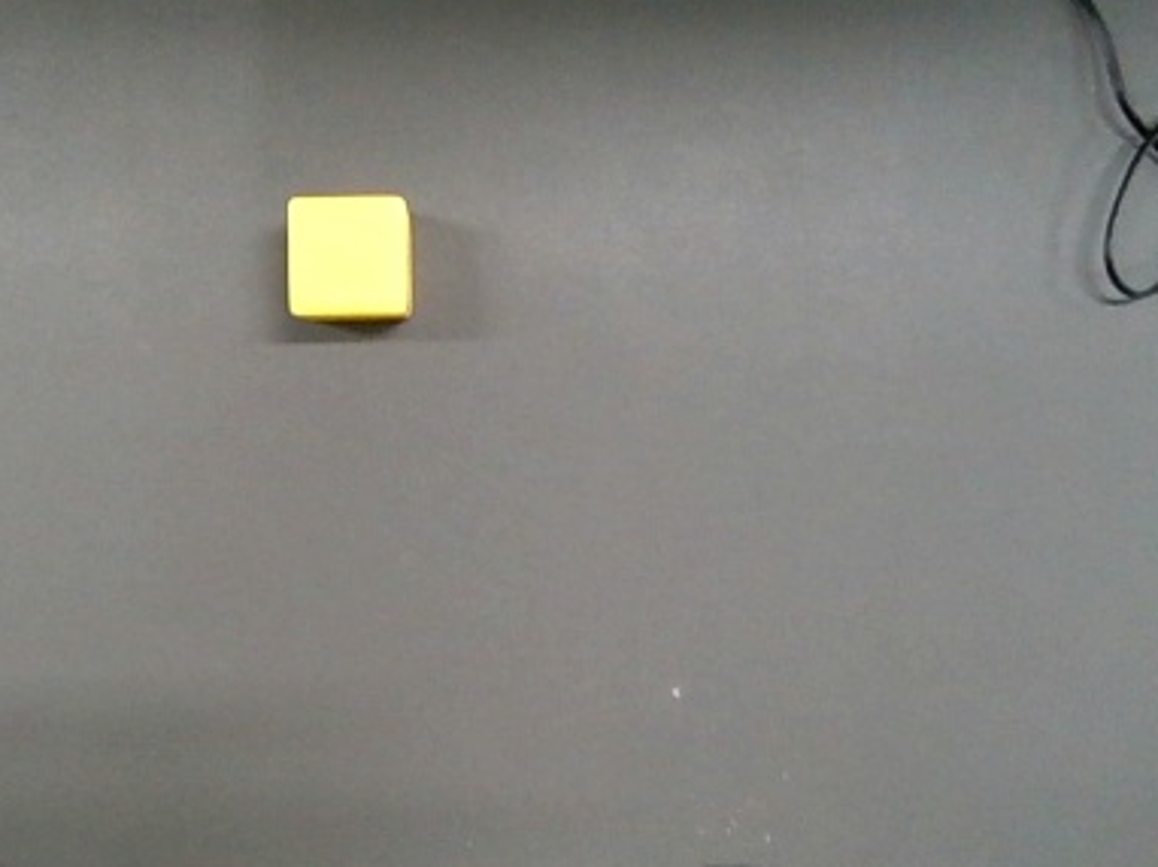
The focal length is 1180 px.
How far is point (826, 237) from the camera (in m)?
0.537
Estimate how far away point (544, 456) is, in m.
0.553
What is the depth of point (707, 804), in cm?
56.9
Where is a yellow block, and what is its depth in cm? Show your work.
Position in the image: (347, 241)
Edges: (289, 257), (410, 257)
Span in the image = 410 − 289 = 121 px
Physical span ≈ 5.1 cm
Distance from the camera = focal length × physical span ÷ span in the image = 1180 × 5.1 ÷ 121 = 49.7 cm
